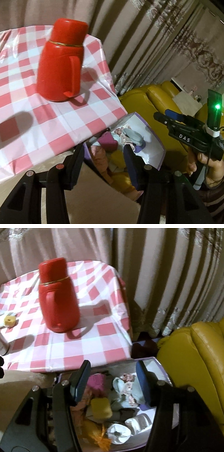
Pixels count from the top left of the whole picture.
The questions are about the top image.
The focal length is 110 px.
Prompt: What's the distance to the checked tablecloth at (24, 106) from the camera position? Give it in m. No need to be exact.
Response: approx. 0.22 metres

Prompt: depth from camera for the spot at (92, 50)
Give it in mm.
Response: approx. 398 millimetres

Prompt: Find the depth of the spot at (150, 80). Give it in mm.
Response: approx. 1655 millimetres

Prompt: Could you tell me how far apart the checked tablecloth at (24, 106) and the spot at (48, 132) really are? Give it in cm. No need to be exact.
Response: approx. 11 centimetres

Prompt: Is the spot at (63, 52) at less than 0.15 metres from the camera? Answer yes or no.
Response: no

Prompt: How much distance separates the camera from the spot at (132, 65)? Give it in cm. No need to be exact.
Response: approx. 101 centimetres

